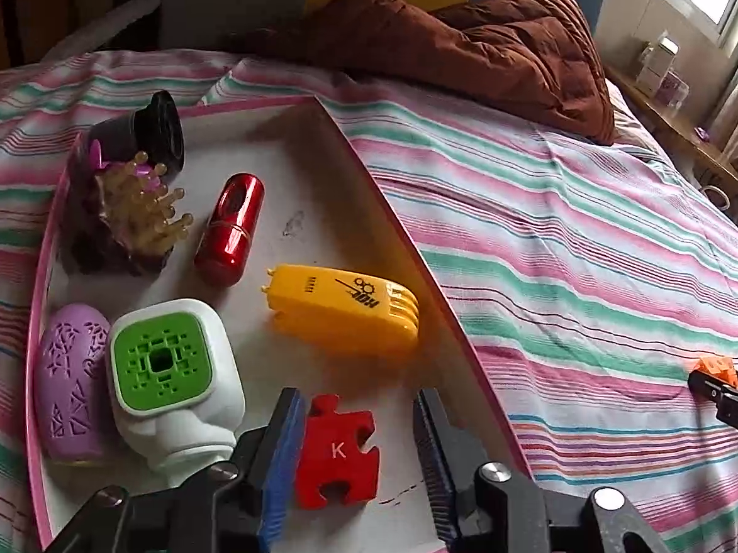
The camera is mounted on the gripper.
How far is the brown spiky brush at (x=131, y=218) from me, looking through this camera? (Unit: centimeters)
I'd say 15.6 centimeters.
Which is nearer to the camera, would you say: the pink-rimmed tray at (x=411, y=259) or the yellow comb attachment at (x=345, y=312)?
The yellow comb attachment sits closer.
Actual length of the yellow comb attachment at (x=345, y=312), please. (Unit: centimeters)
Roughly 6.8 centimeters at its longest.
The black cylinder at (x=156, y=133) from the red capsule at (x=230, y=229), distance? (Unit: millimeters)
90 millimeters
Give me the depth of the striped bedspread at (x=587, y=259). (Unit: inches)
Its depth is about 11.2 inches.
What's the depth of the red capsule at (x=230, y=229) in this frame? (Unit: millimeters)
I'd say 185 millimeters.
